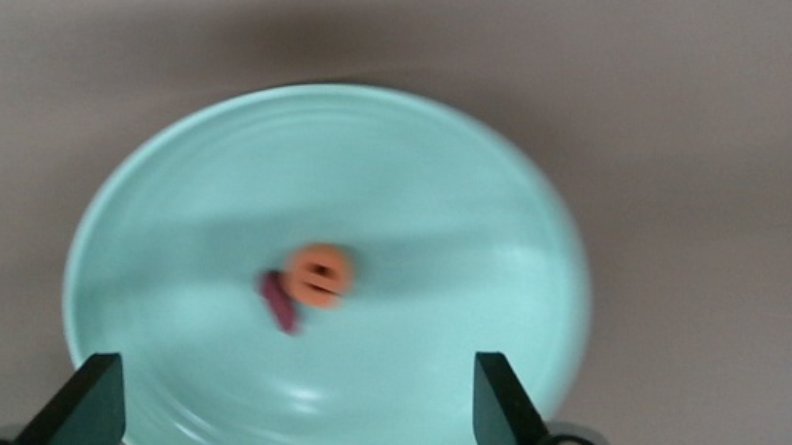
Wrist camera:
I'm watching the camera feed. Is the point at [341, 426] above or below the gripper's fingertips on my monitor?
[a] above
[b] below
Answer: b
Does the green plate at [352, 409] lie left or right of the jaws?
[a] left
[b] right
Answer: b
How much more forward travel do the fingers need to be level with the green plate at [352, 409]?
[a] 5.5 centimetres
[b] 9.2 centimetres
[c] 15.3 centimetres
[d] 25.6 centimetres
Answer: b
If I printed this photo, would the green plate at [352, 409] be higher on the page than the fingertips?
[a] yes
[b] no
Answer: b
